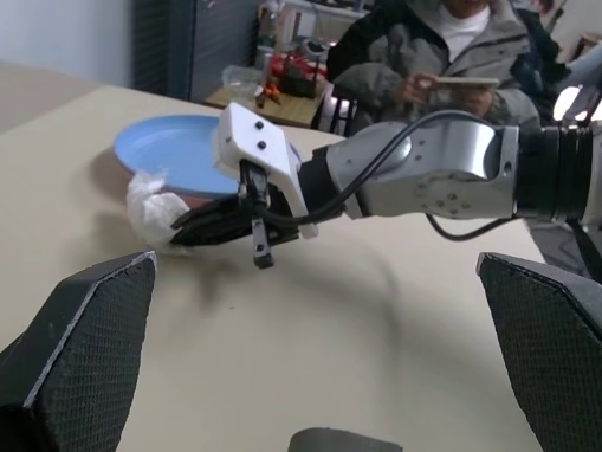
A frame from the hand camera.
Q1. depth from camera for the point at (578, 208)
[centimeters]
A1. 29.0 cm

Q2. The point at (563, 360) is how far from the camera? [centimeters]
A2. 7.5 cm

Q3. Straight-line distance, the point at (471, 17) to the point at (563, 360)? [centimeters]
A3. 139.7 cm

